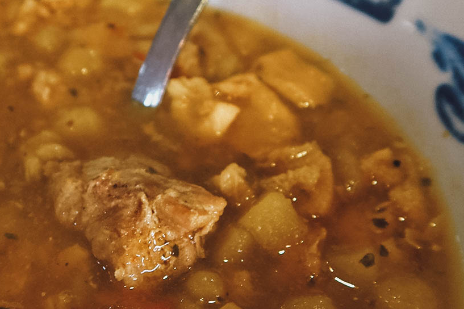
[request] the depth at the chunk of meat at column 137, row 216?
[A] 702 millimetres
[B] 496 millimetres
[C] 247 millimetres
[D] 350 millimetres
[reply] [C] 247 millimetres
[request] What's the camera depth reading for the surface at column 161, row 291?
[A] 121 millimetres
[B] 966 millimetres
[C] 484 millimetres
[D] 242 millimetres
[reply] [D] 242 millimetres
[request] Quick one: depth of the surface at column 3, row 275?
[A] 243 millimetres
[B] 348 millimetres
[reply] [A] 243 millimetres
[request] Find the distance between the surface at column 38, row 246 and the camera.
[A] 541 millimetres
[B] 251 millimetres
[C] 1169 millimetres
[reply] [B] 251 millimetres
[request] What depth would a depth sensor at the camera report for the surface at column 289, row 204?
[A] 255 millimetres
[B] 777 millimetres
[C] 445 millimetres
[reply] [A] 255 millimetres
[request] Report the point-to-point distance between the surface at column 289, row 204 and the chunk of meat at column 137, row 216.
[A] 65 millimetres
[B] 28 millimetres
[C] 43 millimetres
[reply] [C] 43 millimetres
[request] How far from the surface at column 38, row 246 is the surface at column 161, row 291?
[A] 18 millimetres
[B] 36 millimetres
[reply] [B] 36 millimetres
